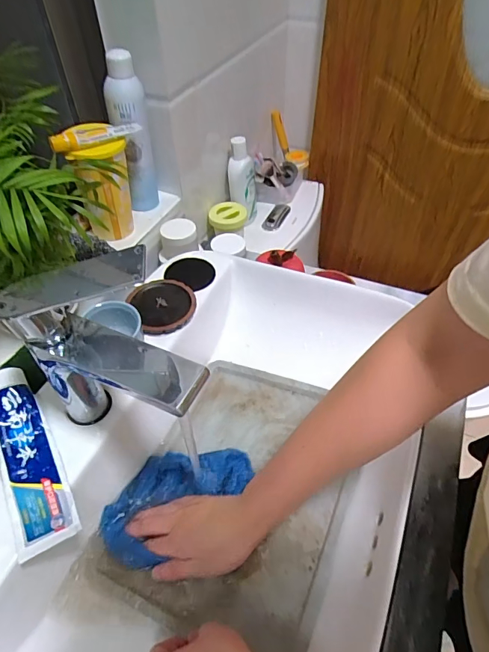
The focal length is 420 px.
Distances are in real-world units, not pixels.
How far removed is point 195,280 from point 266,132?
0.761 m

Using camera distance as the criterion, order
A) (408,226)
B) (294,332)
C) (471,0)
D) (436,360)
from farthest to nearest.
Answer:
1. (408,226)
2. (471,0)
3. (294,332)
4. (436,360)

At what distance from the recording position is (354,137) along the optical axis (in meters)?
1.136

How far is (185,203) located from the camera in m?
0.872

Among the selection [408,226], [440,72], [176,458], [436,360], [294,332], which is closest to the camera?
[436,360]

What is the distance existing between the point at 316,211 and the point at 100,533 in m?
0.839

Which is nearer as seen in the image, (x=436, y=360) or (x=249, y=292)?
(x=436, y=360)

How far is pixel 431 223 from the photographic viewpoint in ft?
3.780

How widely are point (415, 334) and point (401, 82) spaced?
0.921 meters

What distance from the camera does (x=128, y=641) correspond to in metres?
0.409

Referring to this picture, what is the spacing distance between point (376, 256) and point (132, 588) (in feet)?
3.625

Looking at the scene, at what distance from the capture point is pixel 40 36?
0.592m

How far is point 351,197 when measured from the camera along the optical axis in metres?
1.265

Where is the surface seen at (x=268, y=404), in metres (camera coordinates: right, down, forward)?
(0.031, 0.104, 0.557)

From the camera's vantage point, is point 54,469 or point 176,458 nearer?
point 54,469

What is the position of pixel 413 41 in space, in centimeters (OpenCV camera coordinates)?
(38.1, -64.0, 93.9)

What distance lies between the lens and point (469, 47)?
92.1 centimetres

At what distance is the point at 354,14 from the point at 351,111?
204 mm

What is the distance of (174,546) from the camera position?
16.04 inches

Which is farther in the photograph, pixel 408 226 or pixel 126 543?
pixel 408 226

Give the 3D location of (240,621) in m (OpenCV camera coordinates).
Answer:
(-0.004, 0.278, 0.393)

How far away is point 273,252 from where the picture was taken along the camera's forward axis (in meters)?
0.663

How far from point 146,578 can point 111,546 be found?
0.050m
